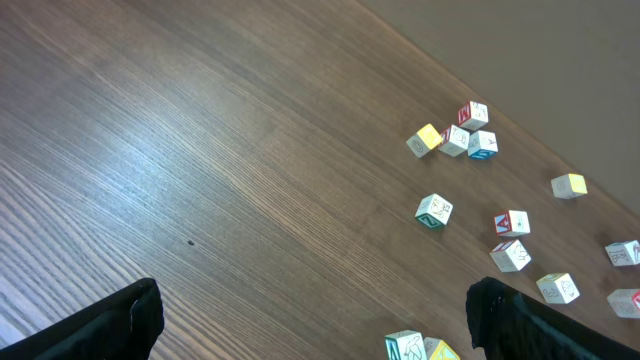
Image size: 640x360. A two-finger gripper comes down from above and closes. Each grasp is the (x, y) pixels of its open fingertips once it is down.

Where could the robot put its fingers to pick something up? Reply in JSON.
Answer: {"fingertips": [[494, 238], [508, 278]]}

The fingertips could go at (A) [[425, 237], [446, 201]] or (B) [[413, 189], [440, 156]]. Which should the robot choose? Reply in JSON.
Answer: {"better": "A", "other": "misses"}

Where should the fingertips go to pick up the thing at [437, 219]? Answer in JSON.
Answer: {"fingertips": [[409, 230], [429, 185]]}

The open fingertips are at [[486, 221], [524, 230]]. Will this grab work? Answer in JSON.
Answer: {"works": true}

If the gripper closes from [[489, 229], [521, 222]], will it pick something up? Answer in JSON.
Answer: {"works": true}

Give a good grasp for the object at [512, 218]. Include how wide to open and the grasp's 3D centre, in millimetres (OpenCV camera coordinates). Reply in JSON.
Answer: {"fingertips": [[505, 208], [514, 244]], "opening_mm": 52, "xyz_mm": [267, 64, 455]}

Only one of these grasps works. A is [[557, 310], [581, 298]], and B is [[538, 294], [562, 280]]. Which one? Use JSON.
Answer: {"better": "B", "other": "slips"}

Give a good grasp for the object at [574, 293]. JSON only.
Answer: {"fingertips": [[548, 263], [550, 314]]}

